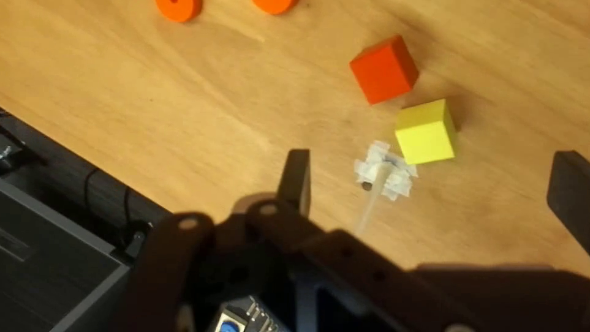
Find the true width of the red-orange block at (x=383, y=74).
4.0 centimetres

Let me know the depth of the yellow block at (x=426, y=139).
29.9 centimetres

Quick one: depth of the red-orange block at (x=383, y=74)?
28.9 centimetres

